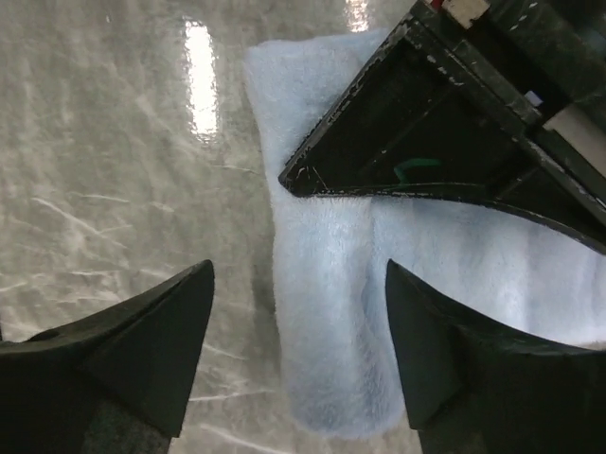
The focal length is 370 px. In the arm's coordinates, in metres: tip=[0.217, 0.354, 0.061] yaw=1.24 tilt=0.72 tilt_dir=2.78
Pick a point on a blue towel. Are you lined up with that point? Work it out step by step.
Blue towel: at (326, 312)
Where the gripper would land if it went straight down: (298, 263)
Error right in the picture ≈ 0.012 m
Error up in the picture ≈ -0.020 m
Picture right, in the arm's axes = (cos(yaw), sin(yaw)) = (cos(1.24), sin(1.24)) = (0.325, 0.946)
Picture up, in the arm's axes = (-sin(yaw), cos(yaw)) = (-0.946, 0.325)
Move = error right × picture right + error up × picture up = 0.012 × (0.325, 0.946) + (-0.020) × (-0.946, 0.325) = (0.023, 0.005) m
Target = tip + move = (0.217, 0.354) + (0.023, 0.005) = (0.240, 0.359) m
Distance to move = √(0.023² + 0.005²) = 0.024 m
Lined up (within 0.02 m)? 0.024 ≥ 0.02, so no
